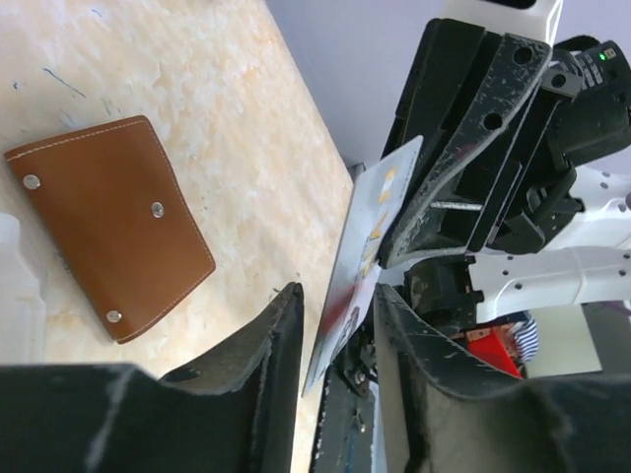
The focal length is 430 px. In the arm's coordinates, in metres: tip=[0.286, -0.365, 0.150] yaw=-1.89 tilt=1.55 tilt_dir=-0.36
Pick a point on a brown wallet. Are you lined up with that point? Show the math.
Brown wallet: pixel (94, 172)
Spot straight below the gripper: (337, 291)
Error right in the picture ≈ -0.043 m
Error up in the picture ≈ 0.079 m
Picture right, in the arm's axes = (cos(yaw), sin(yaw)) = (cos(-1.89), sin(-1.89)) = (-0.314, -0.949)
Picture up, in the arm's axes = (-sin(yaw), cos(yaw)) = (0.949, -0.314)
Move = error right · picture right + error up · picture up = -0.043 · (-0.314, -0.949) + 0.079 · (0.949, -0.314) = (0.088, 0.016) m
Target = tip + move = (0.286, -0.365) + (0.088, 0.016) = (0.374, -0.349) m
Length of the move = √(0.088² + 0.016²) = 0.089 m
Lined up (within 0.02 m)? 0.089 ≥ 0.02, so no
